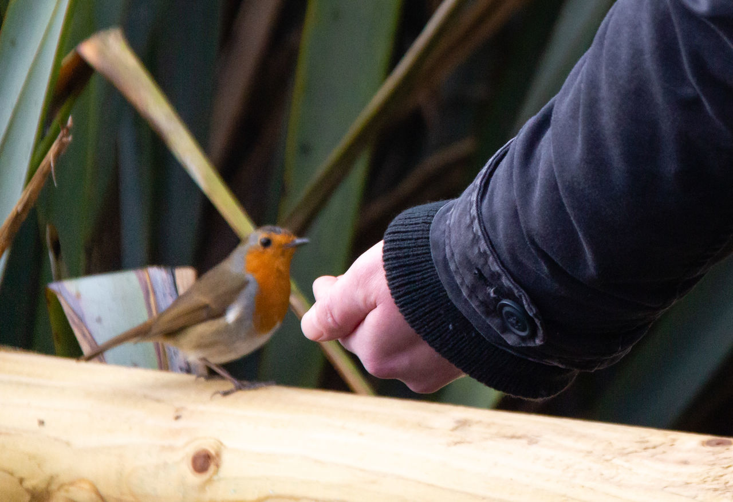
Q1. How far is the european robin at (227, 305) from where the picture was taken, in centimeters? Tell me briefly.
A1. The depth of the european robin at (227, 305) is 65.0 centimeters.

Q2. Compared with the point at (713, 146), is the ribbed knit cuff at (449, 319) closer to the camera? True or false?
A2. False.

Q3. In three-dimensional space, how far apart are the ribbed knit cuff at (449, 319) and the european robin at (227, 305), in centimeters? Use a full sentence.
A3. The 3D distance between the ribbed knit cuff at (449, 319) and the european robin at (227, 305) comes to 21.2 centimeters.

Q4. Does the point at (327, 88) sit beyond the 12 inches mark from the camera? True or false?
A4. True.

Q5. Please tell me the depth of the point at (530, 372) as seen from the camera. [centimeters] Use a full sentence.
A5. Looking through the camera, the point at (530, 372) is about 47.5 centimeters away.

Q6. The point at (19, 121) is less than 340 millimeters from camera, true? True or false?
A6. False.

